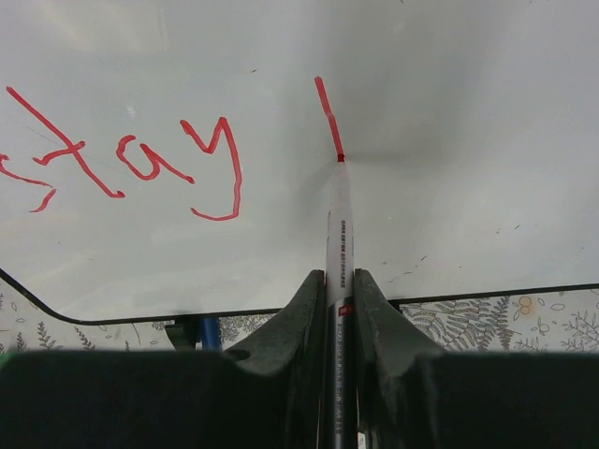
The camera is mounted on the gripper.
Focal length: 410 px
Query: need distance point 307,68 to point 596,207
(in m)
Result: 0.171 metres or so.
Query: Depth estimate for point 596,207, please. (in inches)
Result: Point 596,207 sits about 7.9 inches away.
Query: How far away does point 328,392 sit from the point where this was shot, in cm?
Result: It's about 9.4 centimetres away.
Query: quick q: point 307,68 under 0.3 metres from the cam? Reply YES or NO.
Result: YES
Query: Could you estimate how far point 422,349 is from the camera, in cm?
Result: I'd say 7.5 centimetres.
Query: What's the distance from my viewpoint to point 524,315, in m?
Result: Approximately 0.286 metres.
